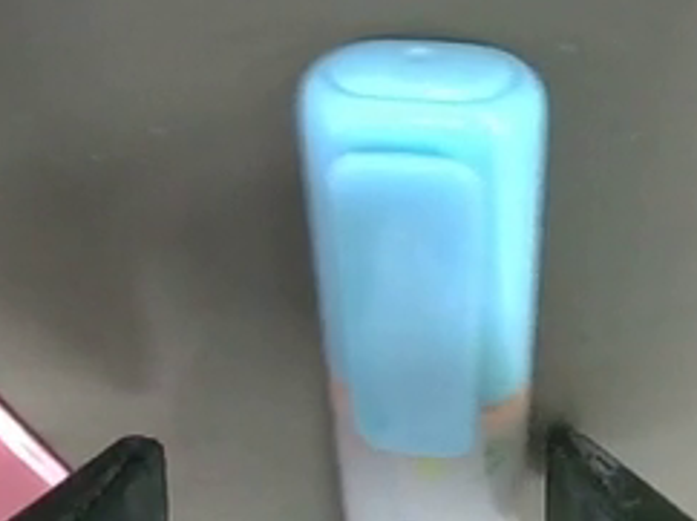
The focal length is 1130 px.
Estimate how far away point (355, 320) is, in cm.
12.4
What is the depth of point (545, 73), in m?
0.111
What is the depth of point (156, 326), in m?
0.149
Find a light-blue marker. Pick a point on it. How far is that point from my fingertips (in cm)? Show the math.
Where the fingertips would meet: at (353, 466), depth ≈ 14.9 cm
Light-blue marker: at (424, 133), depth ≈ 10.6 cm
Forward = object depth - fingertip depth = 10.6 - 14.9 = -4.3 cm
Right of the fingertips ≈ 0.6 cm
Down from the fingertips ≈ -3.7 cm
Distance = √(forward² + right² + down²) = √((-4.3)² + 0.6² + (-3.7)²) = 5.7 cm
